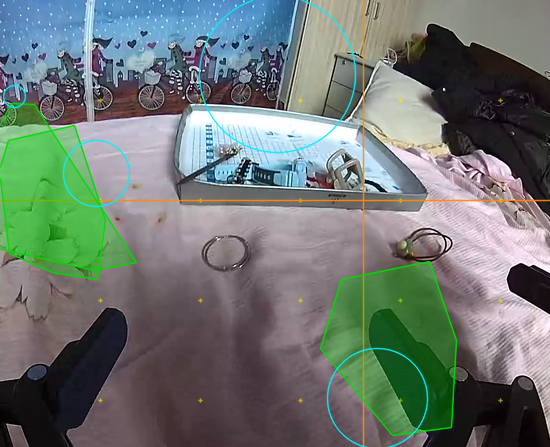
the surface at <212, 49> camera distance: 87.0cm
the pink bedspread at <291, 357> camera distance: 18.7cm
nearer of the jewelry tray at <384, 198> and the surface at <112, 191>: the surface at <112, 191>
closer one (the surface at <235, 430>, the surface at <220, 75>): the surface at <235, 430>
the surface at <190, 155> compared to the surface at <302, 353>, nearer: the surface at <302, 353>
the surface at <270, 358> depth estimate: 18.5cm
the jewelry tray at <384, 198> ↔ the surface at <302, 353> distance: 24.9cm
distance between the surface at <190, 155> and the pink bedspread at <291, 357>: 30.9cm
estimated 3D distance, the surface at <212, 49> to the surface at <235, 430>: 106.1cm
